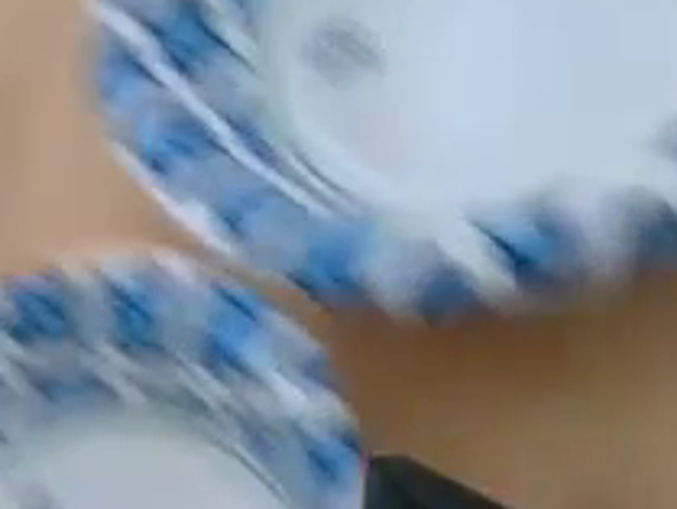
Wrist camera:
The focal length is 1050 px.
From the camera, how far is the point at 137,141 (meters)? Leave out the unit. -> 0.24
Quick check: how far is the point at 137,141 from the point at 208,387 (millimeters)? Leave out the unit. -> 61
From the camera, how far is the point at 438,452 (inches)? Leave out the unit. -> 9
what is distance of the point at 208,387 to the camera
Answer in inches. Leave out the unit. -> 9
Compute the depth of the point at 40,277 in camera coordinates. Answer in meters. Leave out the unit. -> 0.24
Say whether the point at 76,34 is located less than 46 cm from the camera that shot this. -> Yes.
